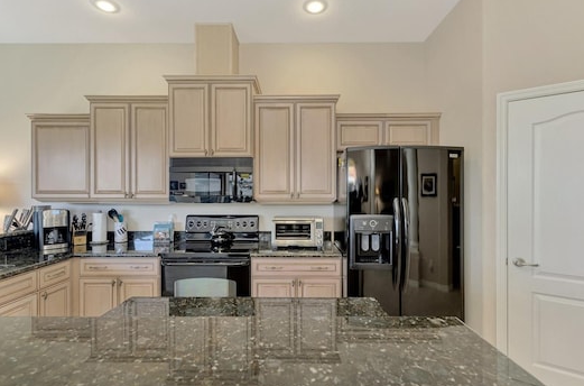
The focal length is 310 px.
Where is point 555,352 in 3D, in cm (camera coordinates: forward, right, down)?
(210, 178, 108)

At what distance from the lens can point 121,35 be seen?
3.17 metres

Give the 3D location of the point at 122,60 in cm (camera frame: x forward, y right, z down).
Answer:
(333, -185, -145)

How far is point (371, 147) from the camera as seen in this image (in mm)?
2451

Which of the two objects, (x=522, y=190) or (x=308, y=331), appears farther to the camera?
(x=522, y=190)

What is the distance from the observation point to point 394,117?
9.96 ft

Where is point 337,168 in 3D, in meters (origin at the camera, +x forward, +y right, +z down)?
(2.95, 0.44, -0.23)

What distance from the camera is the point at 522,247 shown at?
7.24ft

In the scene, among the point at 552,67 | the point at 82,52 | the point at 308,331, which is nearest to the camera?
the point at 308,331

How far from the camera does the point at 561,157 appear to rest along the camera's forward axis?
208cm

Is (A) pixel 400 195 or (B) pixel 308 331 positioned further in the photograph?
(A) pixel 400 195

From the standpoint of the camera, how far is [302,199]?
2936mm

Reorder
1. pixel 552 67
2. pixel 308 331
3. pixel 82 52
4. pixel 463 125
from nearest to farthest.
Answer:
1. pixel 308 331
2. pixel 552 67
3. pixel 463 125
4. pixel 82 52

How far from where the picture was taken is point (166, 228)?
3125 mm

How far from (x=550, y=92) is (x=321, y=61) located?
6.74 feet

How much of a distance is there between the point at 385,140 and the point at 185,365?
2753mm

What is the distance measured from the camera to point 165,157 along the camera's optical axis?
115 inches

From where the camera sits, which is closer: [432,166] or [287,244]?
[432,166]

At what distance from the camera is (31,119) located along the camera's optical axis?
2.92m

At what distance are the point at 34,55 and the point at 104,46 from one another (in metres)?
0.77

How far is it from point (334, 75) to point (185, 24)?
1.60m

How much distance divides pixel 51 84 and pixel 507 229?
4559mm

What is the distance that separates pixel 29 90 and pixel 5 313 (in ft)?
8.27
